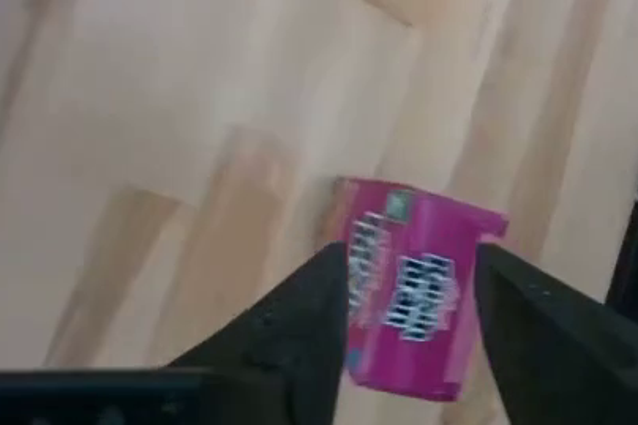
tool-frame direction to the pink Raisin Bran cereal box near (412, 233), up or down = down
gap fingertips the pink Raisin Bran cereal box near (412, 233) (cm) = 6.9
